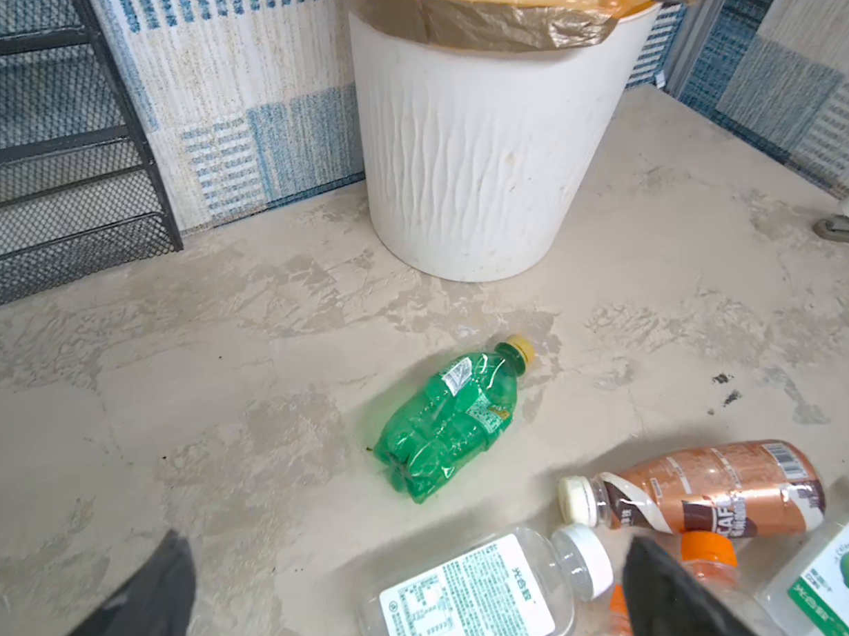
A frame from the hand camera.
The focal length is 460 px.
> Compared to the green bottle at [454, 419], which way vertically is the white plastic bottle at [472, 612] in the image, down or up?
down
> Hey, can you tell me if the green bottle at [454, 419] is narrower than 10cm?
yes
